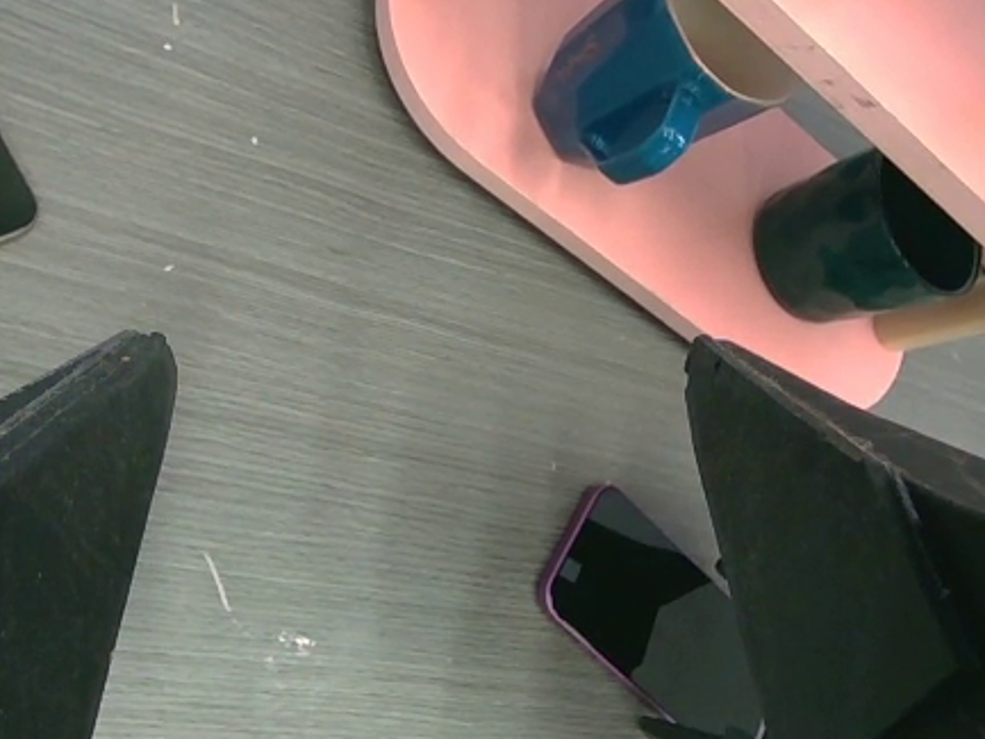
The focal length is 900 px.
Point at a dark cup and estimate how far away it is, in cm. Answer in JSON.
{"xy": [851, 239], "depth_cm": 45.2}
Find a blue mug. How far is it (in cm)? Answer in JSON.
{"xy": [660, 69], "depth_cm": 36.7}
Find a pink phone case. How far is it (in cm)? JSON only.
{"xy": [590, 496], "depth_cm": 43.3}
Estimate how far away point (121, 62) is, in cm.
37.9
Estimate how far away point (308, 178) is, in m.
0.409
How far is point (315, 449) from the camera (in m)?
0.373
